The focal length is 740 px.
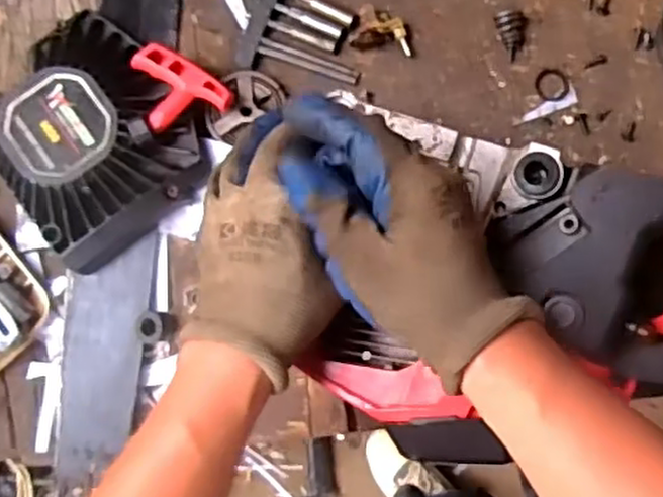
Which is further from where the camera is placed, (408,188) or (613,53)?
(613,53)

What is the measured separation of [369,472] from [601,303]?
3.450 ft

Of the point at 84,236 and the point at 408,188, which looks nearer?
the point at 408,188

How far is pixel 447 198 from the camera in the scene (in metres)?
0.34

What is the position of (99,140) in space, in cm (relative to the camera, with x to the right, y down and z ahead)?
(-16.7, -7.8, 56.2)

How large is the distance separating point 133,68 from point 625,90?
379mm

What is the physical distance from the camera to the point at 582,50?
0.58 m

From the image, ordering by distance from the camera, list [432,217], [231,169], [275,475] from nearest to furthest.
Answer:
[432,217], [231,169], [275,475]

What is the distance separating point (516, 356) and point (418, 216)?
0.263 ft

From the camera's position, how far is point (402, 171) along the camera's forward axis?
34.1 centimetres

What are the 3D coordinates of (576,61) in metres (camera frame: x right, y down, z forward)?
(0.194, -0.148, 0.577)

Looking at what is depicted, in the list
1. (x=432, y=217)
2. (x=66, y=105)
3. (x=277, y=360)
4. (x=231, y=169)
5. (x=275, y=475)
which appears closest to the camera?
(x=432, y=217)

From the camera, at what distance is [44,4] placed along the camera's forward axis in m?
0.65

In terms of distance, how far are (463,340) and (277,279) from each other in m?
0.11

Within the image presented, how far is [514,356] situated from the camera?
13.41 inches

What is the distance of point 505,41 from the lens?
579 mm

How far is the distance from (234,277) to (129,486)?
4.75 inches

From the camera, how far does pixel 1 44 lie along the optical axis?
653 millimetres

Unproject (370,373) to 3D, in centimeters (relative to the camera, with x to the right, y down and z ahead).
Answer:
(2.5, 7.7, 45.1)

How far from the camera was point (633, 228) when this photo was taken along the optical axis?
402mm

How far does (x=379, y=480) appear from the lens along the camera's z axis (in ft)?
4.48

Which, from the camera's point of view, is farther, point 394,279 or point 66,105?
point 66,105

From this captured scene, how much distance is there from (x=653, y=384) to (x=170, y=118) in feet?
1.29
